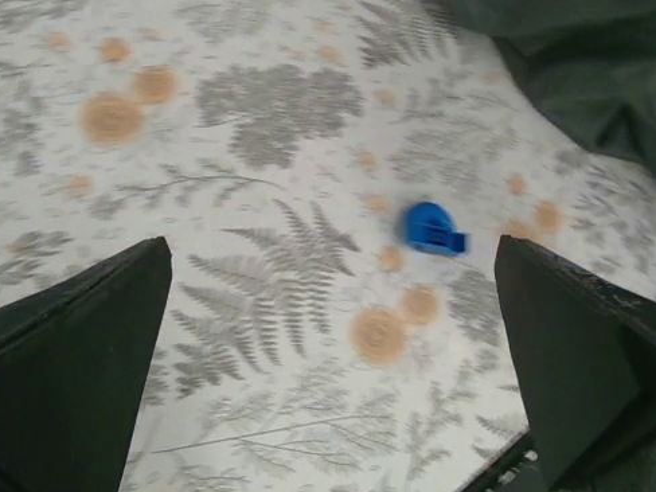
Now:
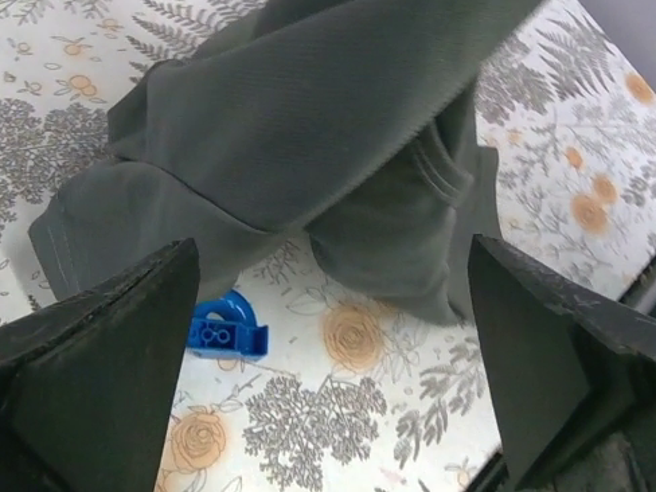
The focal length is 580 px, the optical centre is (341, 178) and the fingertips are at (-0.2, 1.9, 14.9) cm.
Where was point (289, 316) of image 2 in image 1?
[479, 227]
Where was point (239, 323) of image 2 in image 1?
[446, 229]
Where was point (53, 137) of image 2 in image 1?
[313, 92]
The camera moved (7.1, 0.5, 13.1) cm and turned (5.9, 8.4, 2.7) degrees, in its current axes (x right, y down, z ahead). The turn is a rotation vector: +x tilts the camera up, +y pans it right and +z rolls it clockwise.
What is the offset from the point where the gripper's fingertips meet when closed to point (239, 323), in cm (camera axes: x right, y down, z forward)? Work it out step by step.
Match in image 1: (446, 229)
Lens distortion: small
With the camera's turn undone = (446, 229) rotated by (-5.9, -8.4, -2.7) degrees = (364, 286)
Shift in x = 364 - 239 = 125 px
Pixels from centre = 364 - 341 = 23 px
Depth = (focal length × move right - pixels from centre × move ahead) / shift = (580 × 7.1 - 23 × 13.1) / 125 = (4118 - 301.3) / 125 = 3816.7 / 125 = 30.5 cm
Right of the camera = (x - centre x) × depth / focal length = (239 - 341) × 30.5 / 580 = -5.4 cm
Down from the camera = (y - centre y) × depth / focal length = (323 - 178) × 30.5 / 580 = 7.6 cm
Offset = (right, down, depth) - fingertips = (-5.4, 7.6, 30.5) - (-0.2, 1.9, 14.9) = (-5.2, 5.7, 15.6) cm
Between the fingers? no
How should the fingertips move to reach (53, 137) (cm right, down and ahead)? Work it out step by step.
Match in image 1: (313, 92)
Lens distortion: small
With the camera's turn undone = (313, 92) rotated by (-5.9, -8.4, -2.7) degrees = (225, 155)
Shift in x = 225 - 53 = 172 px
Pixels from centre = 225 - 341 = -116 px
Depth = (focal length × move right - pixels from centre × move ahead) / shift = (580 × 7.1 - (-116) × 13.1) / 172 = (4118 - (-1519.6)) / 172 = 5637.6 / 172 = 32.8 cm
Right of the camera ≈ -16.5 cm
Down from the camera ≈ -2.3 cm
Offset = (right, down, depth) - fingertips = (-16.5, -2.3, 32.8) - (-0.2, 1.9, 14.9) = (-16.3, -4.2, 17.9) cm
Between the fingers? no
